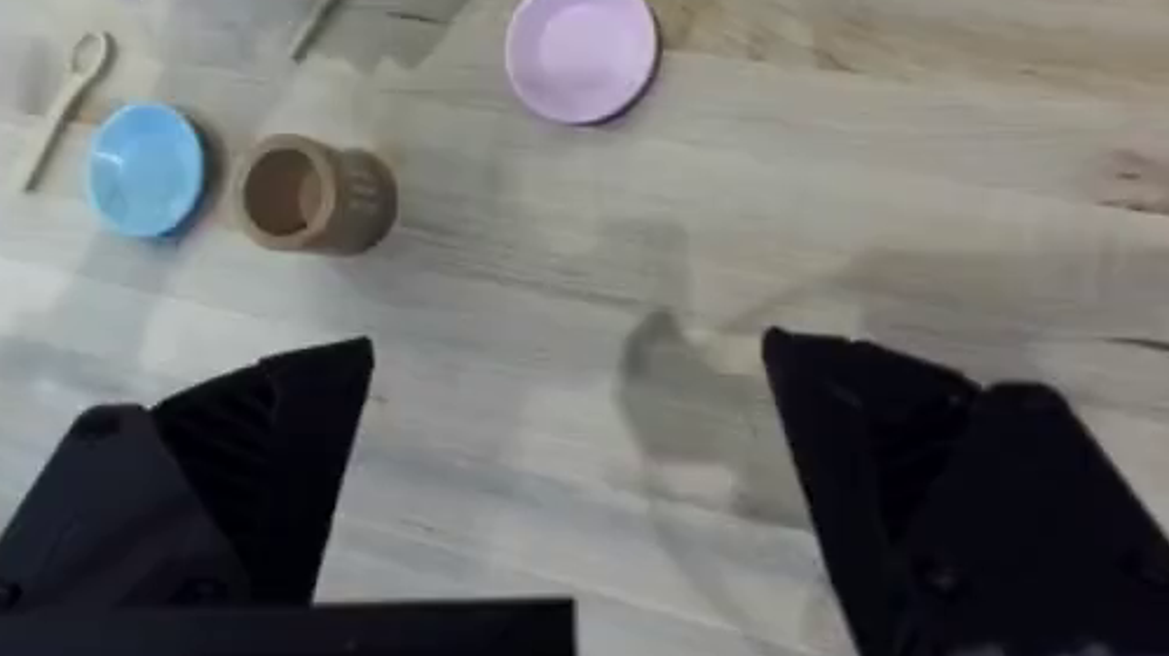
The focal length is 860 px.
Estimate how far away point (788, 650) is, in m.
0.418
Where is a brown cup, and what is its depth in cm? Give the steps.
Pixel: (298, 195)
Edge pixels: (236, 189), (398, 202)
Size in the image = sqrt((398 - 236)^2 + (202 - 189)^2) = 163 px
True size: about 8.1 cm
Distance from the camera = focal length * true size / size in the image = 860 * 8.1 / 163 = 42.7 cm
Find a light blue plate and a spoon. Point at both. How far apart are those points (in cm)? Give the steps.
Light blue plate: pixel (146, 174), depth: about 50.3 cm
Spoon: pixel (94, 48), depth: about 51.5 cm
Gap across the image: about 8.7 cm
Depth gap = 51.5 - 50.3 = 1.2 cm
Total distance = sqrt(gap across the image^2 + depth gap^2) = sqrt(8.7^2 + 1.2^2) = 8.8 cm
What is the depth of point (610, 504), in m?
0.439
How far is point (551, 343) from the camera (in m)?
0.448
